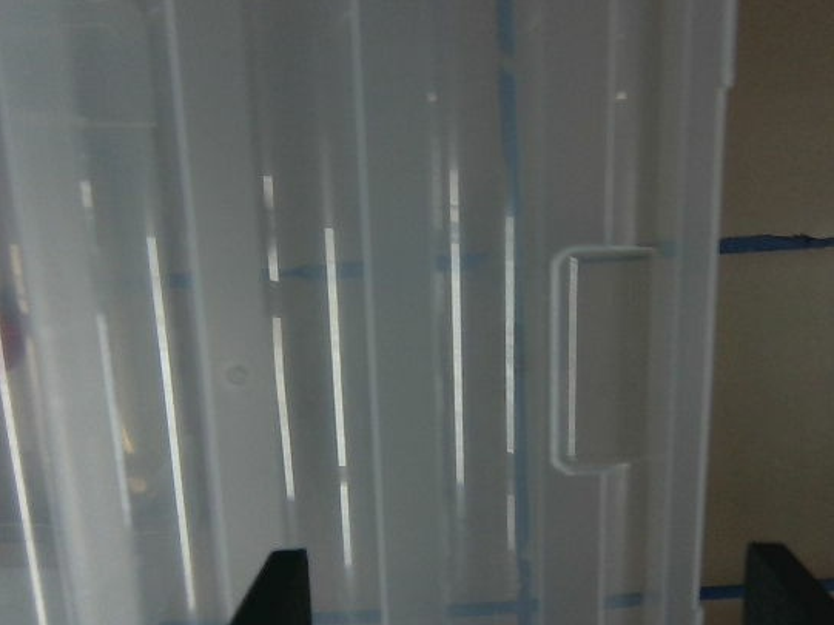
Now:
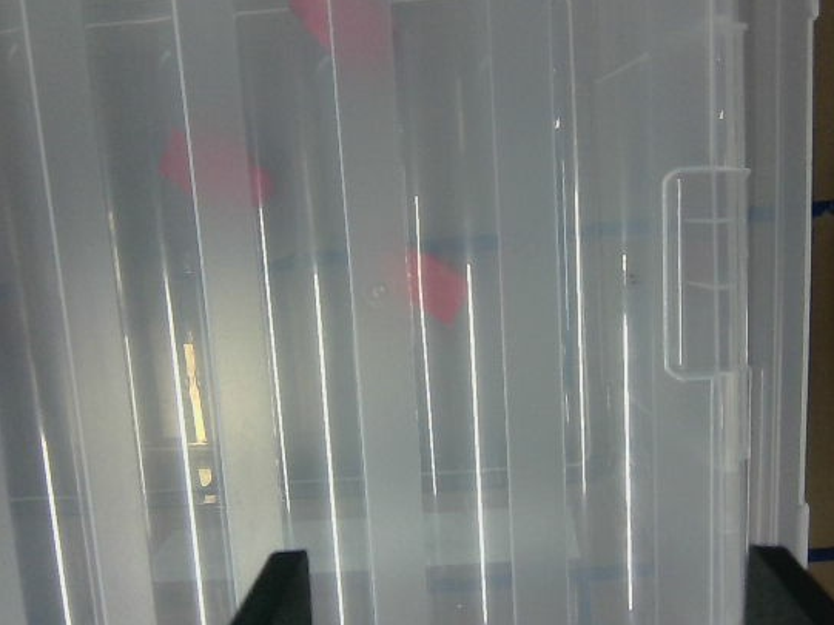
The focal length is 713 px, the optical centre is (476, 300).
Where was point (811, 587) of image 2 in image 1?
on the gripper
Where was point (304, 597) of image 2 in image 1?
on the gripper
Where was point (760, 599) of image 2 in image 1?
on the gripper
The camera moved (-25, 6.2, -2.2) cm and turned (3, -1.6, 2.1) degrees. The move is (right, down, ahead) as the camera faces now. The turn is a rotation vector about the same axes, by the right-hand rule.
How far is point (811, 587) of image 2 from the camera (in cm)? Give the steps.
Same point in image 1: it moves with the camera, so can't triangulate
Estimated depth: about 12.5 cm
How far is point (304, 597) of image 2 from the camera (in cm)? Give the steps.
Same point in image 1: it moves with the camera, so can't triangulate
Estimated depth: about 14.2 cm
